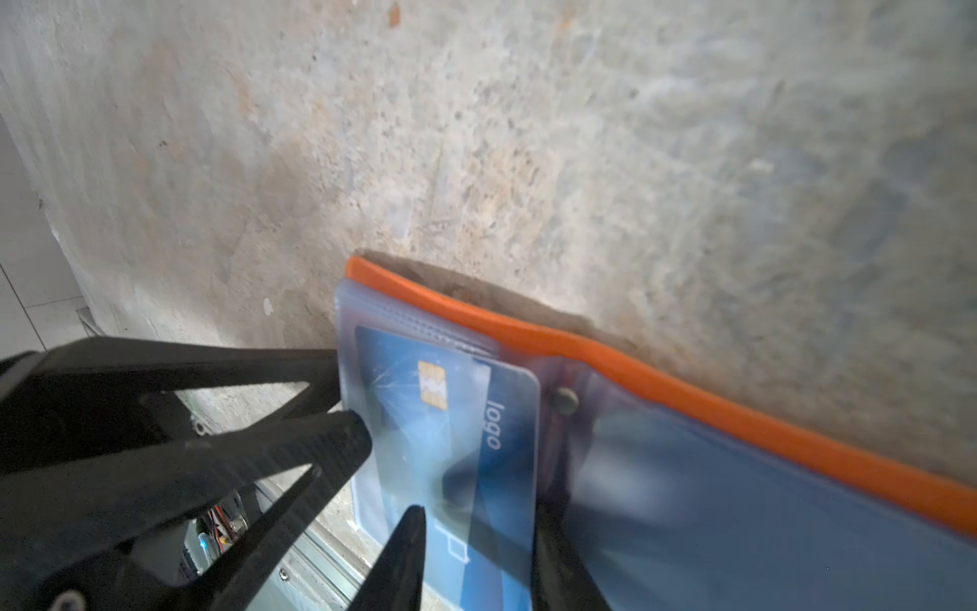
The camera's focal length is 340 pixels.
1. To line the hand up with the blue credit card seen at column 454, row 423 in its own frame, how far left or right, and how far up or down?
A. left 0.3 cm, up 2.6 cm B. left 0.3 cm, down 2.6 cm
A
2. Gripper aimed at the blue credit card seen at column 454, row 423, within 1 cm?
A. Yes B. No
B
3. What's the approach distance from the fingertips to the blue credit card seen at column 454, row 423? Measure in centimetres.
0.9 cm
